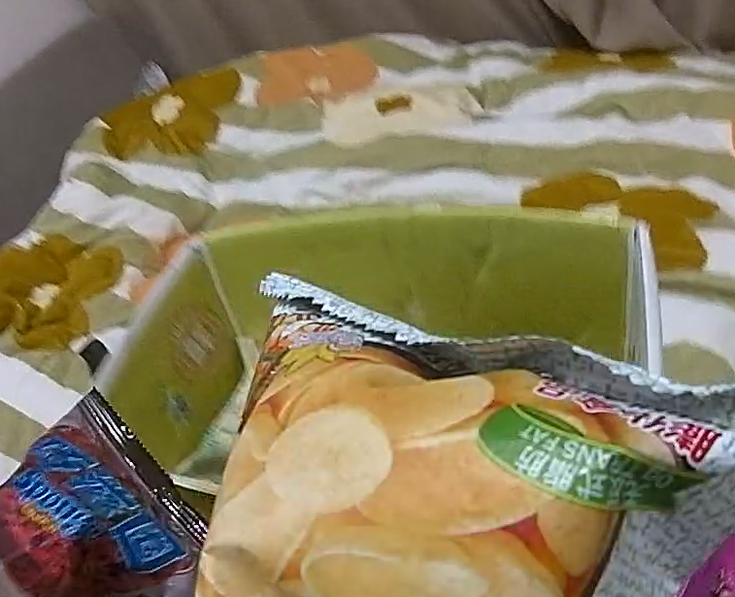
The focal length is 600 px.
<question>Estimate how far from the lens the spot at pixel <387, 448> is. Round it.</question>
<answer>approx. 7 centimeters</answer>
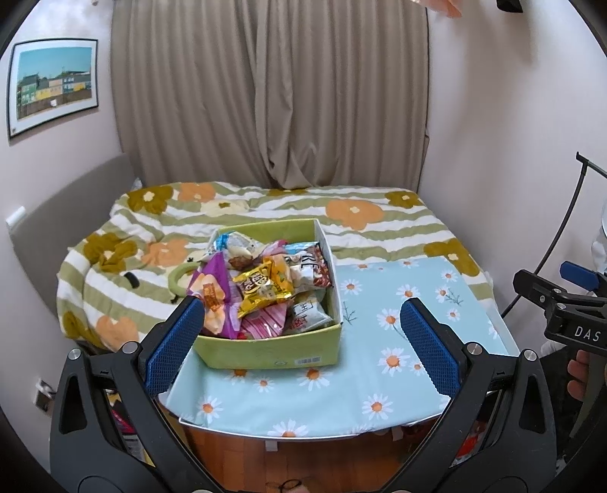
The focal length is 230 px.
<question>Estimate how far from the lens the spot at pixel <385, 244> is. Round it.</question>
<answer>approx. 95 centimeters</answer>
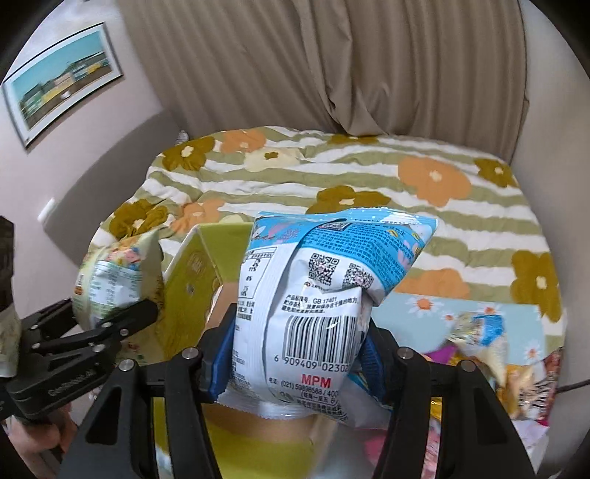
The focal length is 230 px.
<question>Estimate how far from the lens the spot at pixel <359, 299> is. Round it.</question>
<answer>approx. 8 centimeters</answer>
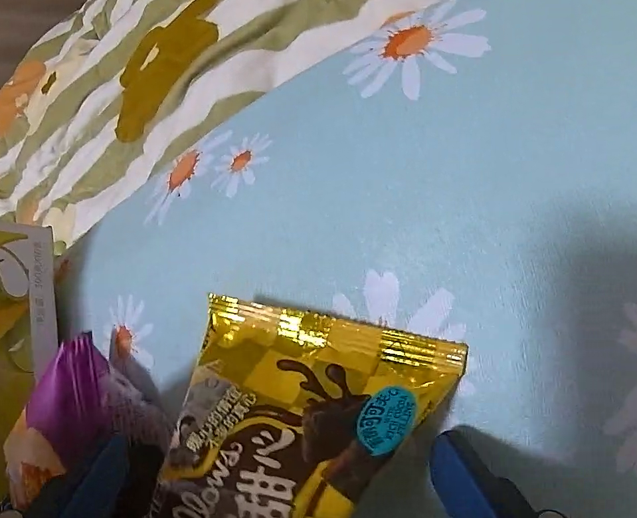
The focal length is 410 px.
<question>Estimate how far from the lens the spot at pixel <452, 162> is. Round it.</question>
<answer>approx. 12 centimeters</answer>
